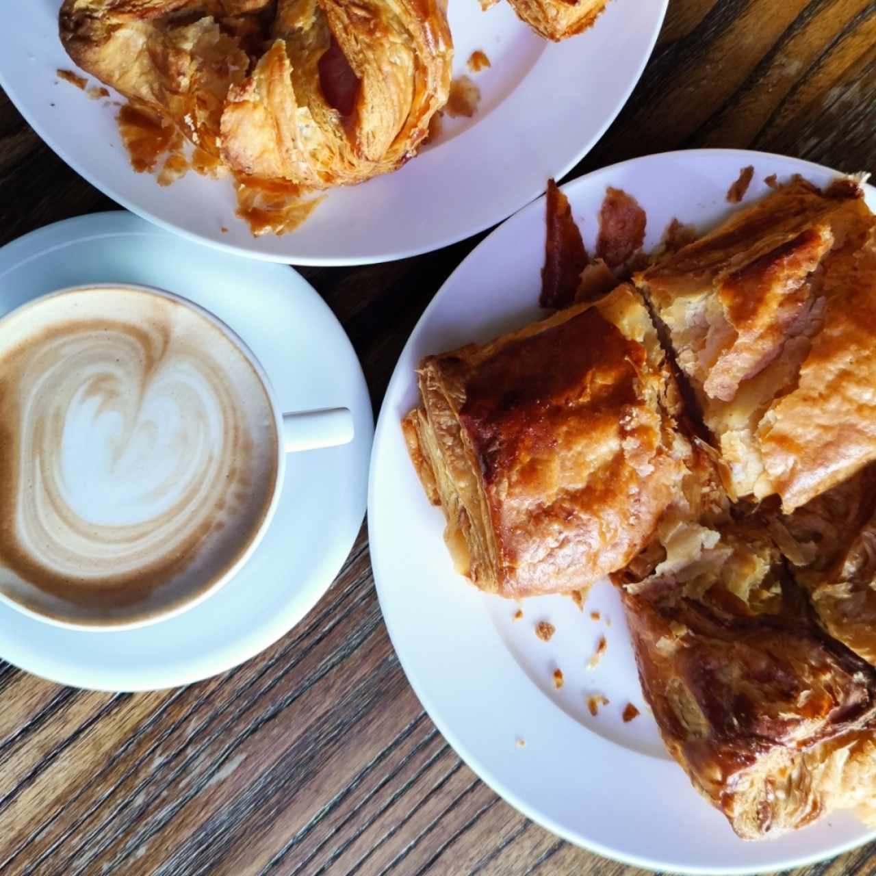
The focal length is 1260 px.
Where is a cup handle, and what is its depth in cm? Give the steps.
Pixel: (317, 429)
Endpoints: (283, 434), (352, 423)
Apparent size = √((352 - 283)² + (434 - 423)²) = 70 px
Actual size ≈ 2.0 cm
Depth = focal length × actual size / apparent size = 1260 × 2.0 / 70 = 36.0 cm
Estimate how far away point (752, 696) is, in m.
0.356
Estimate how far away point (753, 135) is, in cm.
42.1
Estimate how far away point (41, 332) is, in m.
0.353
